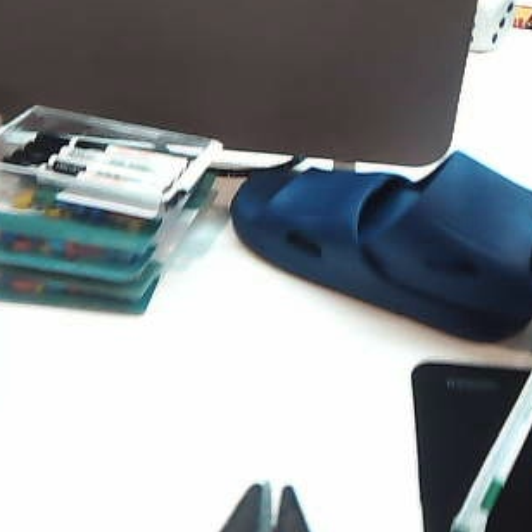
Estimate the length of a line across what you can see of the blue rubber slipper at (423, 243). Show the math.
Physical size ≈ 13.0 cm
Endpoints: (398, 311), (458, 153)
Apparent size = √((458 − 398)² + (311 − 153)²) = 169 px
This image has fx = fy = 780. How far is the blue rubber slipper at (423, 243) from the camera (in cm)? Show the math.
Distance from the camera = focal length × physical size / apparent size = 780 × 13.0 / 169 = 60.0 cm
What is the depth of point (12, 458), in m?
0.47
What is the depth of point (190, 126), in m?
0.76
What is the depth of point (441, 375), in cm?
55.6
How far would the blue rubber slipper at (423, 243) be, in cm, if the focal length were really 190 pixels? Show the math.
Distance from the camera = focal length × physical size / apparent size = 190 × 13.0 / 169 = 14.6 cm
